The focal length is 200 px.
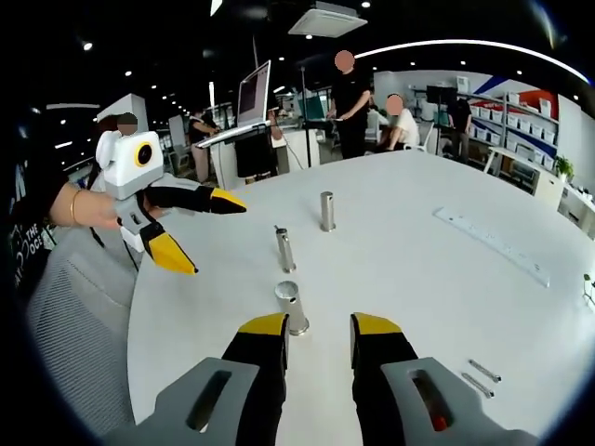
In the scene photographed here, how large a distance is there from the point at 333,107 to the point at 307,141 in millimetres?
580

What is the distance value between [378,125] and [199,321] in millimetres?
3788

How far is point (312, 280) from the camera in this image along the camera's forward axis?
9.48 inches

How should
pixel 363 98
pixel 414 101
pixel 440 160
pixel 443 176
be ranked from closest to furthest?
pixel 443 176
pixel 440 160
pixel 363 98
pixel 414 101

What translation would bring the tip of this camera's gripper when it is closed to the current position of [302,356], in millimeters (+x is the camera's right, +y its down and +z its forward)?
(-11, 60, 31)

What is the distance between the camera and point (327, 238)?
12.27 inches

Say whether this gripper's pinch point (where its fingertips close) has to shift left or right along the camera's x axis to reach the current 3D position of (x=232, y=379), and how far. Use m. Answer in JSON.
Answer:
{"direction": "left", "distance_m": 0.030}

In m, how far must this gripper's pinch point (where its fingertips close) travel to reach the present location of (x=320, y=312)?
0.080

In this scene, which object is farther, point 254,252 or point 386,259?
point 254,252

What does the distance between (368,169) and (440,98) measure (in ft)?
12.039

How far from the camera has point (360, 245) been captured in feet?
0.948

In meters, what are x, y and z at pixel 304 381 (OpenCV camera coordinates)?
(-0.005, 0.136, 0.134)

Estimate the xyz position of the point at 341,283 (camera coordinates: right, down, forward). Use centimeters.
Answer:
(3.9, 6.9, 23.2)

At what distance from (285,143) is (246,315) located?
6.436 feet

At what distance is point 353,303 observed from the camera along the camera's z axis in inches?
8.06

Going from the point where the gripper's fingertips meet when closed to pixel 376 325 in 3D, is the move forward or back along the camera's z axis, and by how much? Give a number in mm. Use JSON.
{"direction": "back", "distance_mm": 43}

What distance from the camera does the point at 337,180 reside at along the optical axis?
532mm

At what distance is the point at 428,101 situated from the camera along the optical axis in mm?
2714

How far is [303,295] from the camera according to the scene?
0.221m

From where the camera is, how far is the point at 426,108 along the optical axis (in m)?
3.590

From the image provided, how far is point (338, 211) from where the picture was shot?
0.384m

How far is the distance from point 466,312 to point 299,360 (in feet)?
0.636

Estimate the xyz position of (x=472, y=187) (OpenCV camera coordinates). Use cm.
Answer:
(51.6, -12.8, 45.7)

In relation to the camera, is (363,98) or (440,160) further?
(363,98)

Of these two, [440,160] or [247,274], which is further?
[440,160]

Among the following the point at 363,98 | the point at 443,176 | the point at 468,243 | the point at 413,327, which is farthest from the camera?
the point at 363,98

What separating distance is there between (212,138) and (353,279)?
22.81 inches
